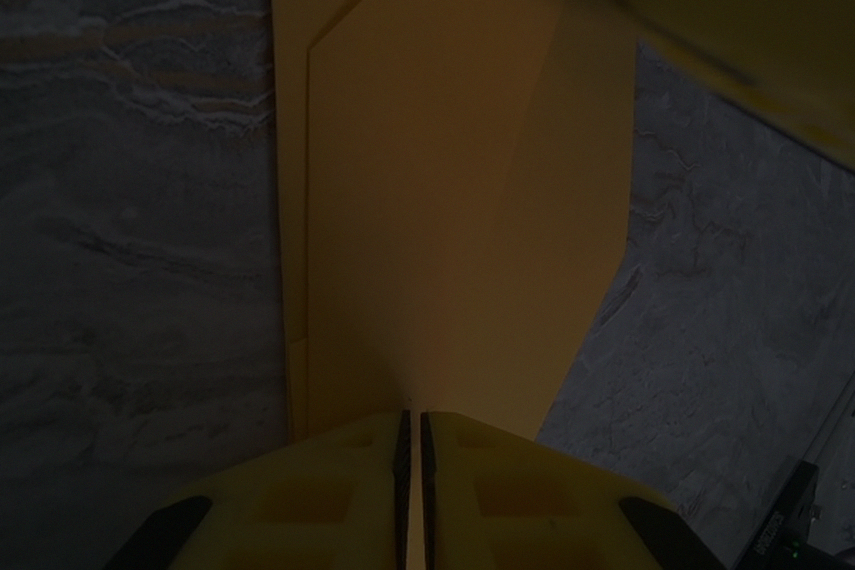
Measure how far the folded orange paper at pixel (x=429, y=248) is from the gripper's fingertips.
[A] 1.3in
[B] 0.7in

A

